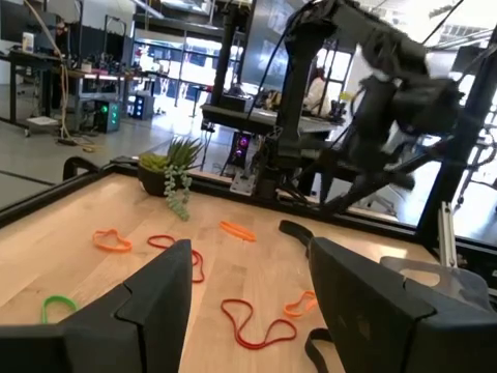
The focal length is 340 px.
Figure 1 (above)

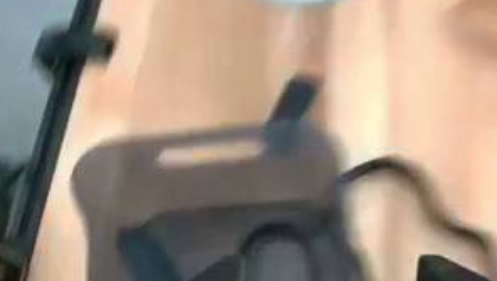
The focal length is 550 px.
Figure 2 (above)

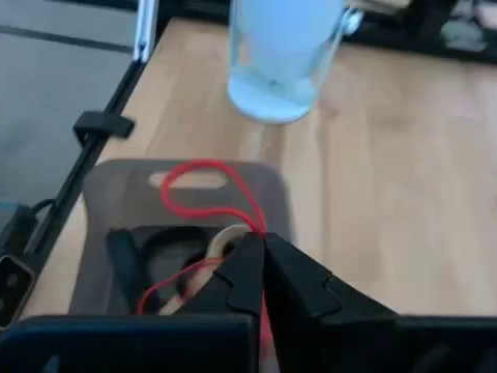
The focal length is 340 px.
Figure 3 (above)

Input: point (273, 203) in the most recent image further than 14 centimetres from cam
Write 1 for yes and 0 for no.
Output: 1
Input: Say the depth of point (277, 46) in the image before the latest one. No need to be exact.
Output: around 41 centimetres
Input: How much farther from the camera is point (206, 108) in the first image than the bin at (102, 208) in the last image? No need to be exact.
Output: 108 centimetres
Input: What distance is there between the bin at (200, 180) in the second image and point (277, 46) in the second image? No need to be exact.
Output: around 12 centimetres
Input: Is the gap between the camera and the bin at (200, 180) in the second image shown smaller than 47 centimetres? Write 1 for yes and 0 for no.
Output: 1
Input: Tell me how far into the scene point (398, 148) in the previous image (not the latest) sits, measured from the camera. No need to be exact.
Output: around 35 centimetres
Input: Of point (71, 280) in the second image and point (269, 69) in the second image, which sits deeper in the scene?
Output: point (269, 69) in the second image
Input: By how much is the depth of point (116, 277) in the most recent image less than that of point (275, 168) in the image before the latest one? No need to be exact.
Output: 11 centimetres
